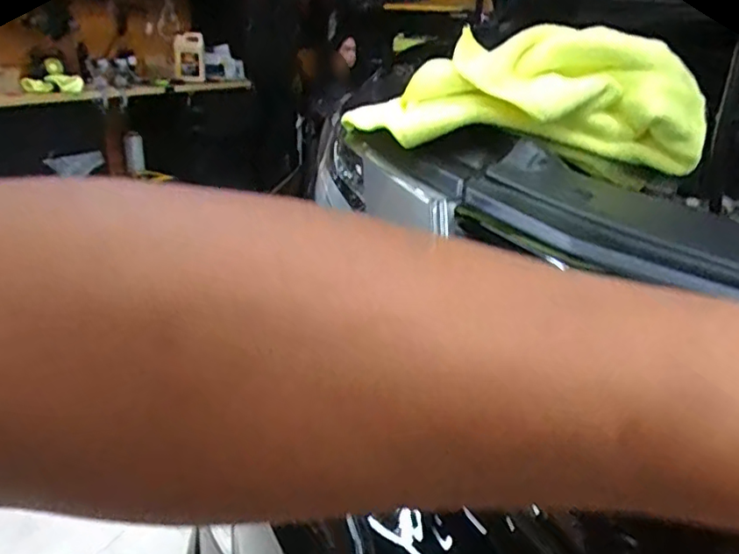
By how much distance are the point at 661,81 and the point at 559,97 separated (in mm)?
79

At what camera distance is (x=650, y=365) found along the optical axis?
10.0 cm

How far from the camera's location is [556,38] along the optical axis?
1.315 ft

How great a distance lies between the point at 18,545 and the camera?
1.282m

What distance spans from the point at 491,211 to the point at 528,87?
109mm

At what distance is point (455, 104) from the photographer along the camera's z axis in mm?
412

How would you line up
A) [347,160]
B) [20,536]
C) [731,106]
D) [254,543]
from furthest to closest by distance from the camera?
[20,536] > [731,106] > [347,160] > [254,543]

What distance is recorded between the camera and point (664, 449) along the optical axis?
0.097 metres

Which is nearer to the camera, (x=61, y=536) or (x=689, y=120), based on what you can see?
(x=689, y=120)

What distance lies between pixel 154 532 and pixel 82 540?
15.2cm

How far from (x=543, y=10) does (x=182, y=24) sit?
5.867 ft

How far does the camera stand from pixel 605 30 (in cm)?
39.8

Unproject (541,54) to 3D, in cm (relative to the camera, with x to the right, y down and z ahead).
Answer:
(11.8, -15.3, 40.0)

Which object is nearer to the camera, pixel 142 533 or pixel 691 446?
pixel 691 446

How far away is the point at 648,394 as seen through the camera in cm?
9.8

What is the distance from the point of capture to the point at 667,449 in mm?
97

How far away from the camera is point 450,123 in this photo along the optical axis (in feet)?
1.342

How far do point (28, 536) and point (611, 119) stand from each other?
56.93 inches

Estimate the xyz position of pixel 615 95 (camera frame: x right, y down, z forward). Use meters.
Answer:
(0.170, -0.125, 0.403)

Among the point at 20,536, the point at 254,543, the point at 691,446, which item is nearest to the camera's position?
the point at 691,446

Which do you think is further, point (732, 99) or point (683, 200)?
point (732, 99)

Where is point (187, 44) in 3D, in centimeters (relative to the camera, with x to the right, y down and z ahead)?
(-79.2, -101.1, 252.9)

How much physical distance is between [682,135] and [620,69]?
0.063 metres
